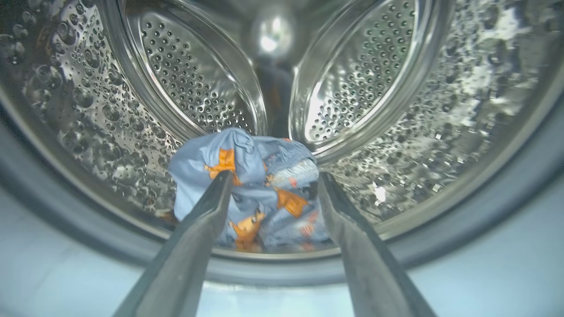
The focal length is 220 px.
How much distance separates the camera from the spot at (97, 296)?
[A] 7.1 cm [B] 14.6 cm [C] 3.4 cm
=> B
Length of the straight line joining the spot at (61, 273) and the spot at (107, 300)?
[A] 3.5 cm [B] 6.5 cm [C] 22.2 cm [D] 12.0 cm
=> A
When you look at this photo, can you tell me which of the two, the spot at (107, 300) or the spot at (93, 193), is positioned farther away from the camera that took it?
[A] the spot at (107, 300) [B] the spot at (93, 193)
=> B
Which would the camera see as farther away: the spot at (61, 273) or the spot at (135, 230)?
[A] the spot at (135, 230) [B] the spot at (61, 273)
=> A
